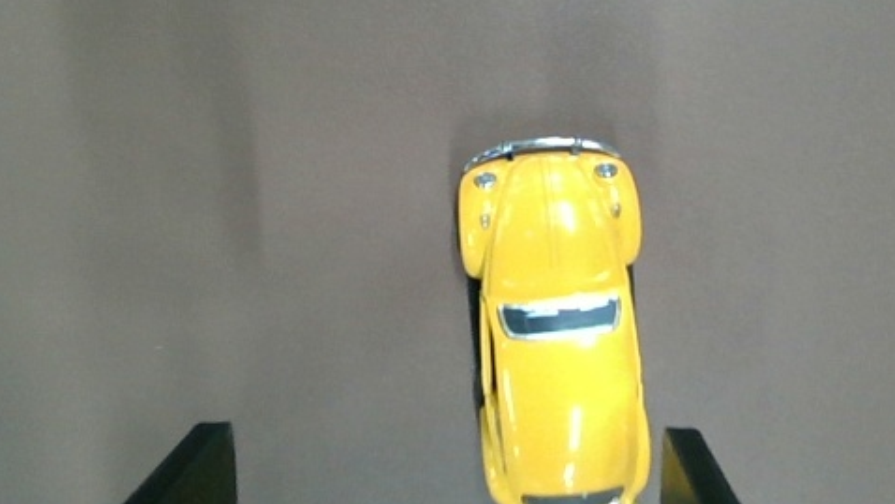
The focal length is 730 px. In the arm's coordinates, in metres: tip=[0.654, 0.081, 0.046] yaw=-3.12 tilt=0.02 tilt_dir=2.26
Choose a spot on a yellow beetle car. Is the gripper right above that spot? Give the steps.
Yellow beetle car: at (555, 347)
Spot straight below the gripper: (461, 362)
Error right in the picture: about 0.023 m
Error up in the picture: about 0.017 m
Picture right, in the arm's axes = (cos(yaw), sin(yaw)) = (cos(-3.12), sin(-3.12)) = (-1.000, -0.022)
Picture up, in the arm's axes = (-sin(yaw), cos(yaw)) = (0.022, -1.000)
Move = error right * picture right + error up * picture up = 0.023 * (-1.000, -0.022) + 0.017 * (0.022, -1.000) = (-0.023, -0.018) m
New position = tip + move = (0.654, 0.081) + (-0.023, -0.018) = (0.631, 0.063) m
Length of the move = sqrt((-0.023)^2 + (-0.018)^2) = 0.029 m
Lined up (within 0.02 m)? 0.029 >= 0.02, so no
